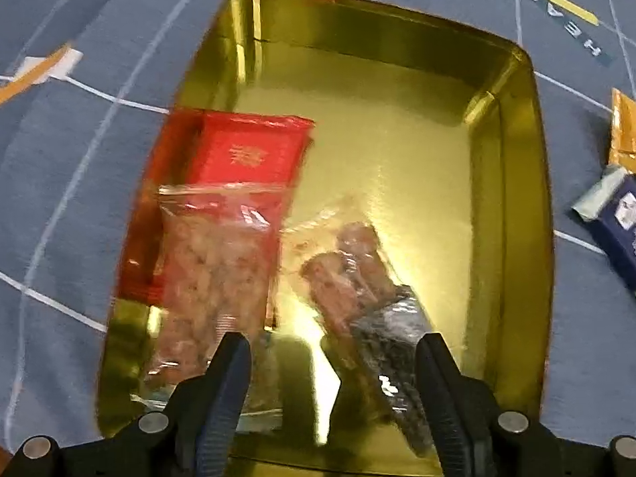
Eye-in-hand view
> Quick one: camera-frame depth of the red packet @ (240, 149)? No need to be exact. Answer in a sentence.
The red packet @ (240, 149) appears at a camera distance of 20 centimeters.
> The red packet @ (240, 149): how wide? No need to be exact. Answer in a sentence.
Side to side, the width of the red packet @ (240, 149) is about 5 centimeters.
